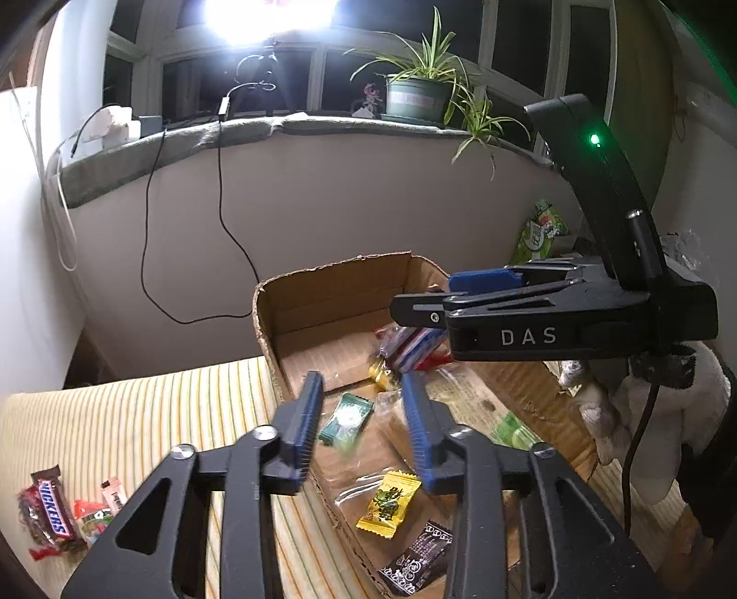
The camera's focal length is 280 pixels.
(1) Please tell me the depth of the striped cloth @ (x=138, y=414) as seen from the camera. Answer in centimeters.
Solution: 17.4 cm
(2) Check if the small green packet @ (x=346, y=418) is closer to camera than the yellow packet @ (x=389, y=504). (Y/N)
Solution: N
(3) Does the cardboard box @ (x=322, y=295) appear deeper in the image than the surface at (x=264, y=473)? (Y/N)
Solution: Y
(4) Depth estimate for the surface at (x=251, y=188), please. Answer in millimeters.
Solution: 422 mm
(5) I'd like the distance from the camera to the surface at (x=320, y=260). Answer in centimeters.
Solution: 57.0 cm
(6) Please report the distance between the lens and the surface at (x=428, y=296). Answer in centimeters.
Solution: 15.0 cm
